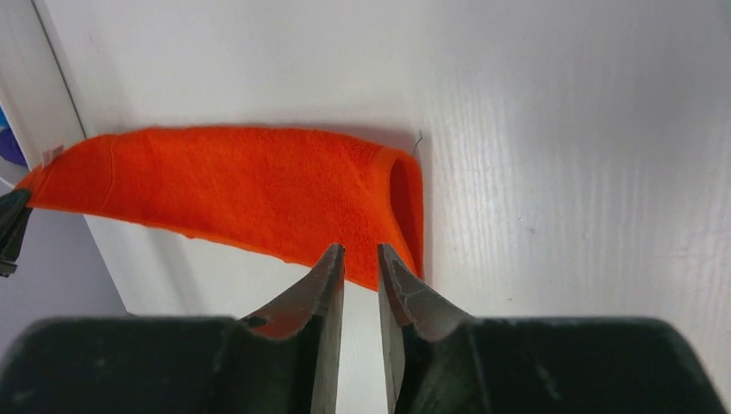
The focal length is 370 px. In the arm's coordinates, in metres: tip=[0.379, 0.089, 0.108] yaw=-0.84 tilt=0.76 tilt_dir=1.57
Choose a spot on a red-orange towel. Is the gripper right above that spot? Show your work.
Red-orange towel: at (275, 191)
Going straight down, the gripper lands at: (457, 181)
Offset right in the image ≈ -0.156 m
Offset up in the image ≈ -0.040 m
Image right, in the arm's axes = (cos(yaw), sin(yaw)) = (cos(-0.84), sin(-0.84)) = (0.667, -0.745)
Image up, in the arm's axes = (-sin(yaw), cos(yaw)) = (0.745, 0.667)
Move = offset right * image right + offset up * image up = -0.156 * (0.667, -0.745) + (-0.040) * (0.745, 0.667) = (-0.134, 0.090) m
Target = tip + move = (0.379, 0.089) + (-0.134, 0.090) = (0.245, 0.179) m
Length of the move = sqrt((-0.134)^2 + 0.090^2) = 0.161 m
Lined up (within 0.02 m)? 0.161 >= 0.02, so no
